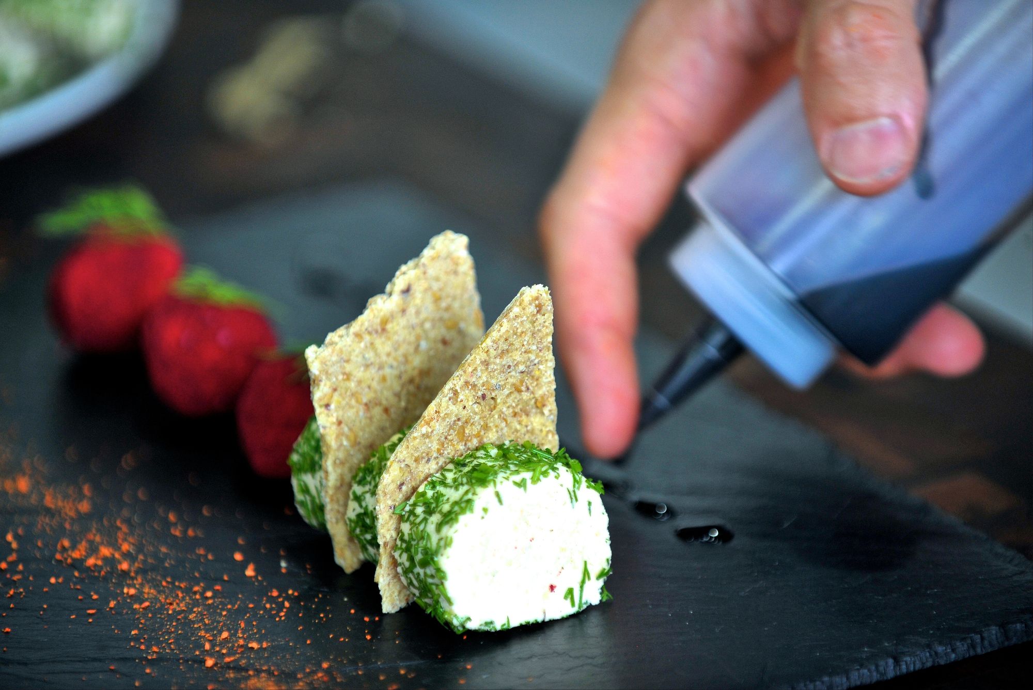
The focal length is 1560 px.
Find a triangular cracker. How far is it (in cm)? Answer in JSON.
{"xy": [388, 367], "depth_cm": 27.7}
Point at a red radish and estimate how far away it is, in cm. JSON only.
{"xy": [109, 267], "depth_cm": 33.8}
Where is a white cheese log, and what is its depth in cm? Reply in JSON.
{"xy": [504, 539], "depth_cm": 25.3}
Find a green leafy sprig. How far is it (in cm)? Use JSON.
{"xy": [106, 213], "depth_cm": 34.8}
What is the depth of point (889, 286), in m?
0.292
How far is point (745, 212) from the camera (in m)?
0.299
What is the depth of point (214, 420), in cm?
32.9
